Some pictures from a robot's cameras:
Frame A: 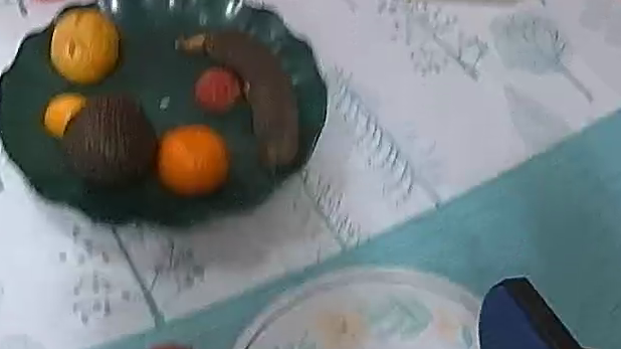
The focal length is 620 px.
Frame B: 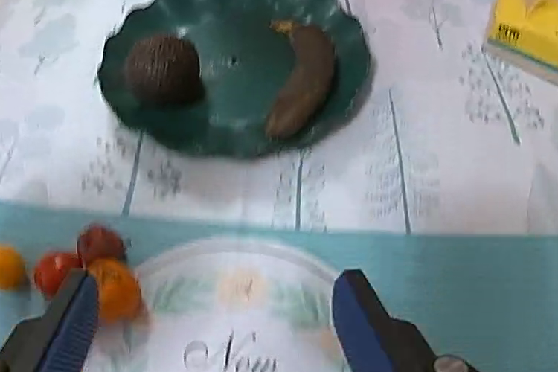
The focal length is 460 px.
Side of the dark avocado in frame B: left.
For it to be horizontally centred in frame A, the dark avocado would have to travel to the right.
